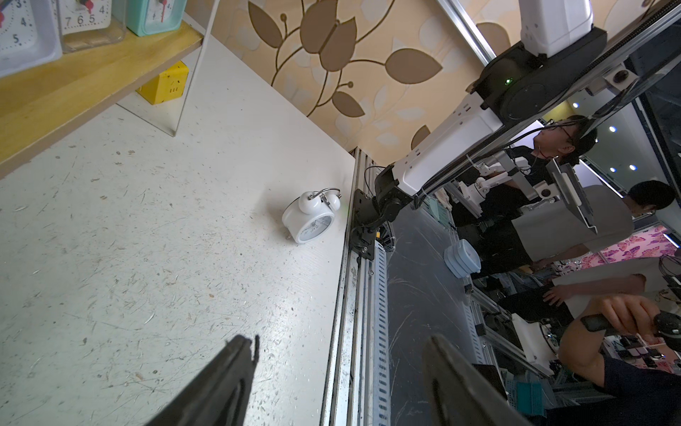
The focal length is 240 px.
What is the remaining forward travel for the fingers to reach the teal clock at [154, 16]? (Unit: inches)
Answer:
Around 8.6 in forward.
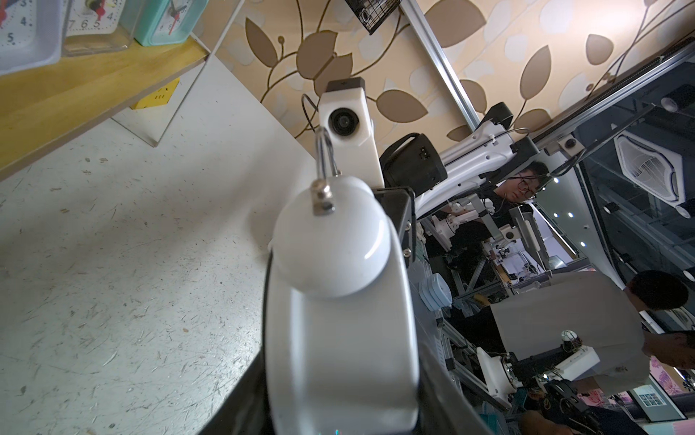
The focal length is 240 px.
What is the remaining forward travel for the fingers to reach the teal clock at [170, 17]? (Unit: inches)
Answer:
Around 7.9 in forward.
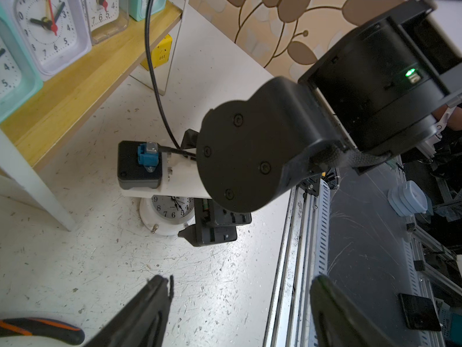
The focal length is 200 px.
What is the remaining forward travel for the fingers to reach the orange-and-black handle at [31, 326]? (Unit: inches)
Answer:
Around 2.0 in forward.
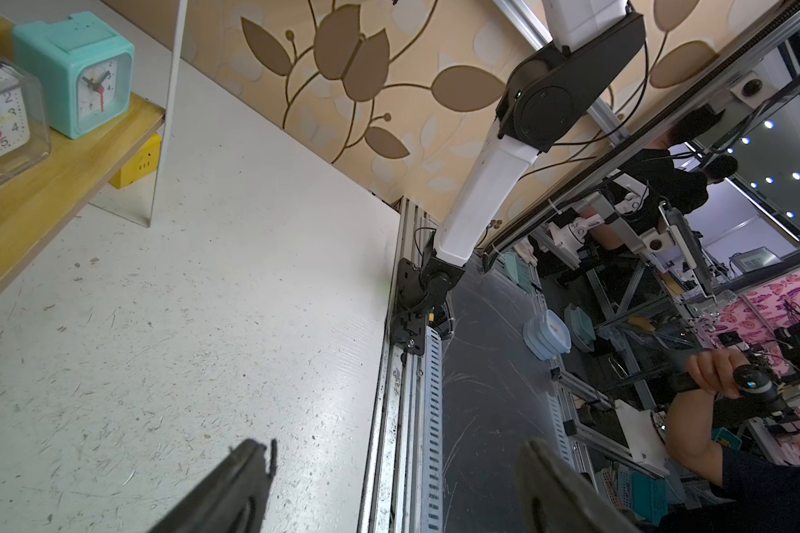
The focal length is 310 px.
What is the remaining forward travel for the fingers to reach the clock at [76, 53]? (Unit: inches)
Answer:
Around 6.9 in forward.
